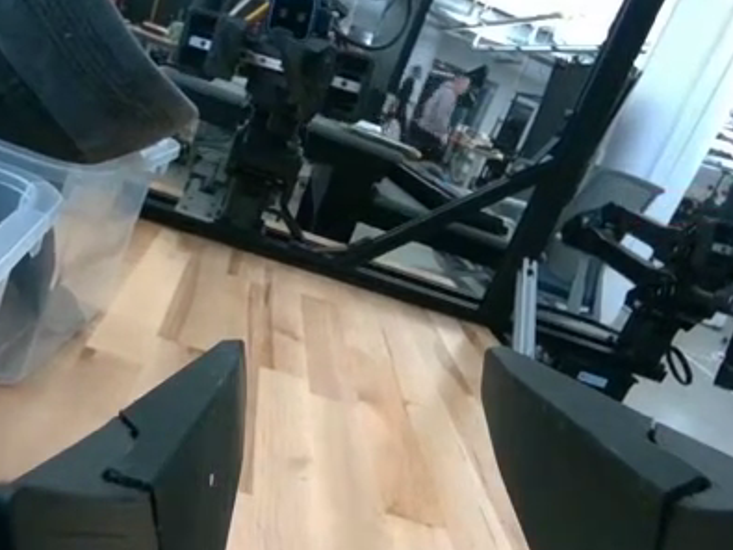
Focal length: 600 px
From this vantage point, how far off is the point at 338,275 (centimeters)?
Measured from the camera, the point at 338,275 is 72.4 centimeters away.
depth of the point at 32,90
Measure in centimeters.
The point at 32,90 has a depth from the camera of 29.9 centimeters.
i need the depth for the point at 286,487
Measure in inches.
In camera coordinates, the point at 286,487 has a depth of 14.3 inches.
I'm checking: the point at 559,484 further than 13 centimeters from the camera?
nope
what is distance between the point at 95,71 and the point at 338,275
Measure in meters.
The actual distance between the point at 95,71 and the point at 338,275 is close to 0.447 meters.
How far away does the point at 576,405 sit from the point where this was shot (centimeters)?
From where the picture was taken, the point at 576,405 is about 8.4 centimeters away.
